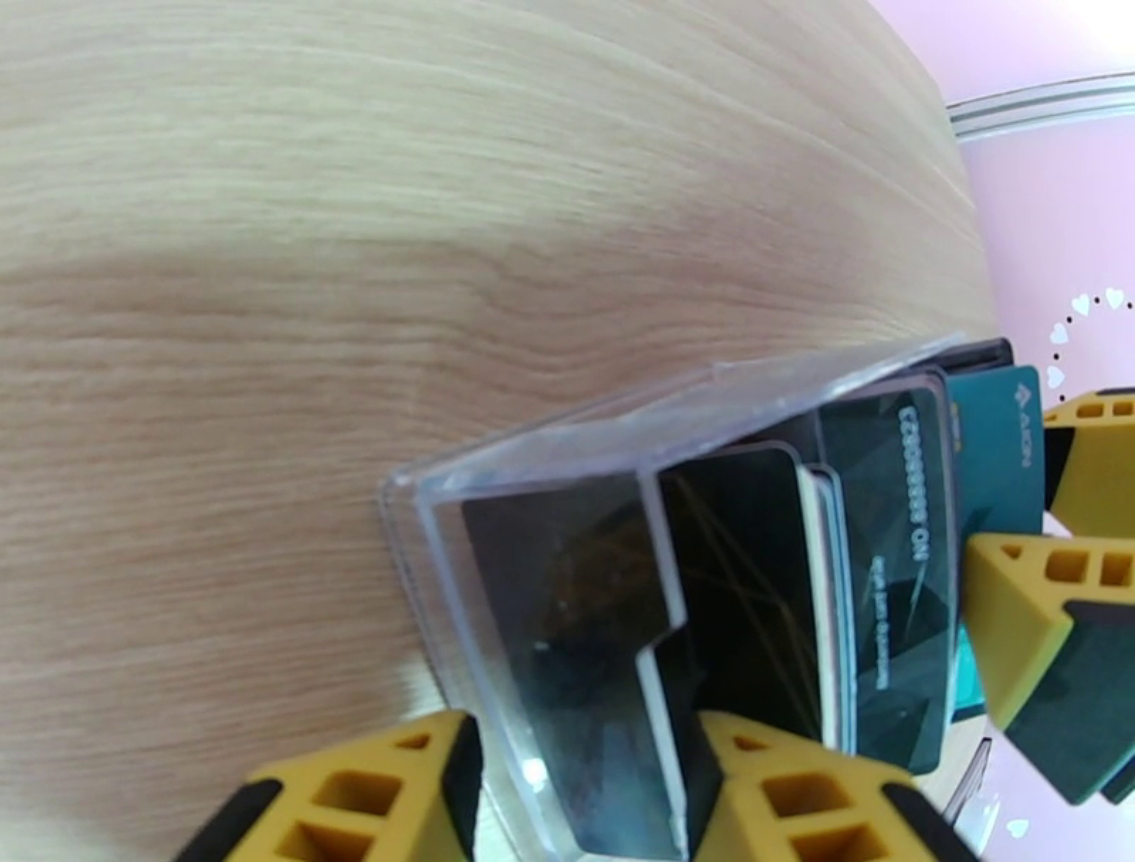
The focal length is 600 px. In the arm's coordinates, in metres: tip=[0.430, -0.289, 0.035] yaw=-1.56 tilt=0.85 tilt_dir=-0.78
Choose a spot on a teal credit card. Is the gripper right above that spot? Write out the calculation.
Teal credit card: at (995, 406)
Spot straight below the gripper: (587, 734)
Offset right in the picture: about 0.073 m
Offset up in the picture: about 0.057 m
Picture right, in the arm's axes = (cos(yaw), sin(yaw)) = (cos(-1.56), sin(-1.56)) = (0.011, -1.000)
Picture up, in the arm's axes = (-sin(yaw), cos(yaw)) = (1.000, 0.011)
Move = offset right * picture right + offset up * picture up = 0.073 * (0.011, -1.000) + 0.057 * (1.000, 0.011) = (0.058, -0.072) m
Target = tip + move = (0.430, -0.289) + (0.058, -0.072) = (0.488, -0.361) m
Distance to move = sqrt(0.058^2 + (-0.072)^2) = 0.092 m
Lined up (within 0.02 m)? 0.092 >= 0.02, so no
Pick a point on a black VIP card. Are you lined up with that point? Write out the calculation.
Black VIP card: at (888, 452)
Spot straight below the gripper: (587, 734)
Offset right in the picture: about 0.037 m
Offset up in the picture: about 0.047 m
Picture right, in the arm's axes = (cos(yaw), sin(yaw)) = (cos(-1.56), sin(-1.56)) = (0.011, -1.000)
Picture up, in the arm's axes = (-sin(yaw), cos(yaw)) = (1.000, 0.011)
Move = offset right * picture right + offset up * picture up = 0.037 * (0.011, -1.000) + 0.047 * (1.000, 0.011) = (0.047, -0.036) m
Target = tip + move = (0.430, -0.289) + (0.047, -0.036) = (0.477, -0.325) m
Distance to move = sqrt(0.047^2 + (-0.036)^2) = 0.059 m
Lined up (within 0.02 m)? 0.059 >= 0.02, so no
